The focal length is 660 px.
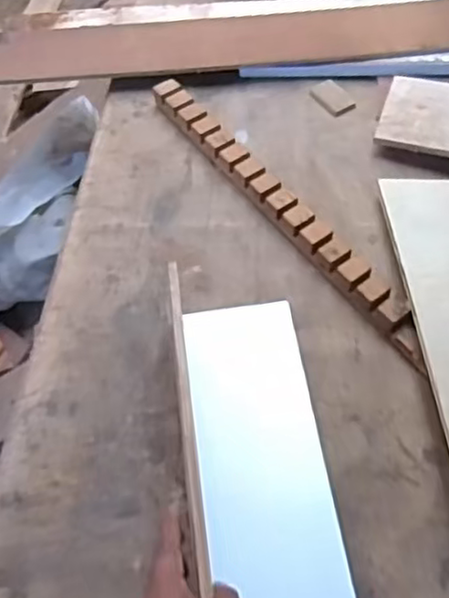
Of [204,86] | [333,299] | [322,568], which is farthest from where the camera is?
[204,86]

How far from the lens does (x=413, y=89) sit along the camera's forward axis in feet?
3.17

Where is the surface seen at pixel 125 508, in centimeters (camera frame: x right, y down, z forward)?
(-9.7, 20.2, 70.8)

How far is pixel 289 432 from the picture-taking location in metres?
0.73

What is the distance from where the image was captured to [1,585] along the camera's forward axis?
67.7cm

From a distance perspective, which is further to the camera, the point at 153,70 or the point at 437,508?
the point at 153,70

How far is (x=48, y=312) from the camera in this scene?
82.7 centimetres

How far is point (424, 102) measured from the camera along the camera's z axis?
93.8cm

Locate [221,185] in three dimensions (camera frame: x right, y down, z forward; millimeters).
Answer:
(-5, -158, 911)

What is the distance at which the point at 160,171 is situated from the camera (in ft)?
3.06

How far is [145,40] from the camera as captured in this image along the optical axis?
1050 millimetres

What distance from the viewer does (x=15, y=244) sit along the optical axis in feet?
3.69

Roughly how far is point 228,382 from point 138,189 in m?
0.31

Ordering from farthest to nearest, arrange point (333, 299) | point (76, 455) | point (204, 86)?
point (204, 86) > point (333, 299) > point (76, 455)

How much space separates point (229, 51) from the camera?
41.18 inches

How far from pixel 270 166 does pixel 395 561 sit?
52.0cm

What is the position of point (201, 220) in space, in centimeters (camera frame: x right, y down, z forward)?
(-3.1, -10.6, 88.6)

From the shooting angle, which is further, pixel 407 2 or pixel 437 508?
pixel 407 2

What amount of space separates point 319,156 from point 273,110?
117 millimetres

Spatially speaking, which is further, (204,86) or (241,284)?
(204,86)

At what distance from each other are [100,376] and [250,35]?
63.0 cm

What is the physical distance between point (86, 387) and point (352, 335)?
12.22 inches

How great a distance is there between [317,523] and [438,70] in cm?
70.9
